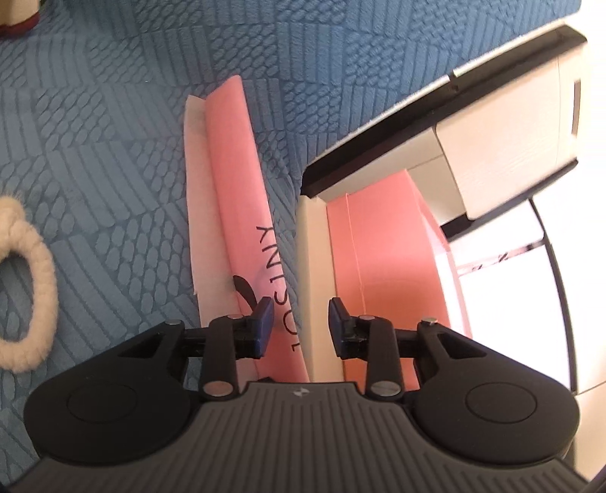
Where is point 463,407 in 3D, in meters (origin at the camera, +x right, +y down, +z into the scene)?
(0.034, 0.038, 0.046)

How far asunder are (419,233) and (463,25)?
0.745ft

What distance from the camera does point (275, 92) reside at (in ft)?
0.81

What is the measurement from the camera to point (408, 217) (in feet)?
1.01

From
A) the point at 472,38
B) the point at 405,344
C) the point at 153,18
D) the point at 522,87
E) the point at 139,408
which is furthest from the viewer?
the point at 522,87

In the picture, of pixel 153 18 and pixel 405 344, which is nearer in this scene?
pixel 405 344

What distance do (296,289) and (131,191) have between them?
16.5 cm

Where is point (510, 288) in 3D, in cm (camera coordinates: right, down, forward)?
(45.2, 12.4, 50.0)

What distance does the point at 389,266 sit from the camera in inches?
11.83

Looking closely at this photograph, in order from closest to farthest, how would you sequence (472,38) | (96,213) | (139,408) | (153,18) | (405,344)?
(139,408)
(405,344)
(96,213)
(153,18)
(472,38)

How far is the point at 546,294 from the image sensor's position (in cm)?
43.9

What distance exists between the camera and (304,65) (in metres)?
0.23

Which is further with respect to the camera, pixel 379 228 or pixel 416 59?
pixel 379 228

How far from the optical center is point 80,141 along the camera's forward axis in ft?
0.43

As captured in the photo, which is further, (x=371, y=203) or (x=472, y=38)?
(x=371, y=203)

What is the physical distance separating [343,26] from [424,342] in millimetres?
242

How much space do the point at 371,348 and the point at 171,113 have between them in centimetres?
22.7

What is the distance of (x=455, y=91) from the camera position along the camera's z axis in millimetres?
257

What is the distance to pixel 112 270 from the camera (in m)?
0.13

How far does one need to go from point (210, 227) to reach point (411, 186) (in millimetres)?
233

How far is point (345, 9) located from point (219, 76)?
0.13 metres

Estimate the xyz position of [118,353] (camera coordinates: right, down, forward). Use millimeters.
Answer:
(-53, 35, 63)

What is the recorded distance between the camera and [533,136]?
0.32 meters
